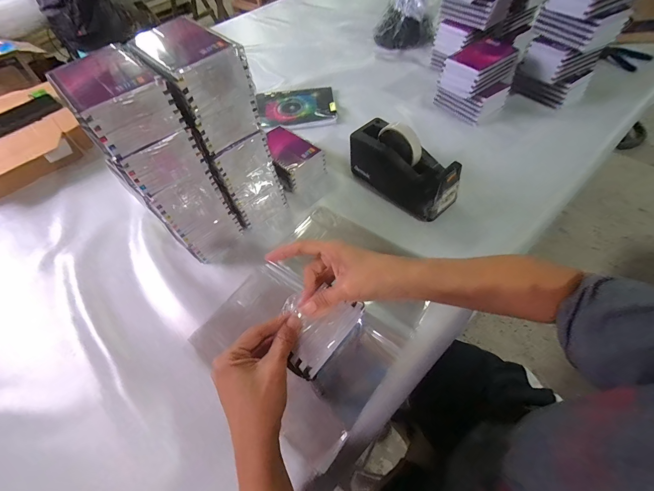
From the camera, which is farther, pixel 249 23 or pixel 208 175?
pixel 249 23

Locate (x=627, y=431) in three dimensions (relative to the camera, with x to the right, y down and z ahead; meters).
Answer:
(0.216, 0.133, 0.213)

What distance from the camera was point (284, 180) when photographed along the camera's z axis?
1.925ft

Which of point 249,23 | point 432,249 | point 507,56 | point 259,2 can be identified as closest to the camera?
point 432,249

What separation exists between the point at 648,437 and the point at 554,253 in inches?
57.48

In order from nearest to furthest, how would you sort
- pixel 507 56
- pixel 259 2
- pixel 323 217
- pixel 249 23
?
pixel 323 217
pixel 507 56
pixel 249 23
pixel 259 2

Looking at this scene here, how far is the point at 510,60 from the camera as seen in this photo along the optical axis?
62.7 cm

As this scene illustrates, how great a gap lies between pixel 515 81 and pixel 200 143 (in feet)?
2.35

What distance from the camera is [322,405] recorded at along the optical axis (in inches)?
15.14

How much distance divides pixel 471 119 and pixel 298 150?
15.52 inches

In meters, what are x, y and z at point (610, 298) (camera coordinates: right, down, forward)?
(0.259, 0.049, 0.272)

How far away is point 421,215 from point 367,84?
50.2 centimetres

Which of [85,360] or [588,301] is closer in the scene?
[588,301]

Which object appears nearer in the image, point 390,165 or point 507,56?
point 390,165

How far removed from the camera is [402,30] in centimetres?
81.4

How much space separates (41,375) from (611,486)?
0.65 meters

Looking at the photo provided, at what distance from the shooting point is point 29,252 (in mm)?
560

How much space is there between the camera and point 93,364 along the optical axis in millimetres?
434

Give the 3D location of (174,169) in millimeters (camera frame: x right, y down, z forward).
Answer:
(-197, -98, 383)

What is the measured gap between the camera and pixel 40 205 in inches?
24.51

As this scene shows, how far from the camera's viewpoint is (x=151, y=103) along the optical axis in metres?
0.33

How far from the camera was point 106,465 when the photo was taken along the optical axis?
36.2 centimetres

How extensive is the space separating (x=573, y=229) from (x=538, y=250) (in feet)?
0.58
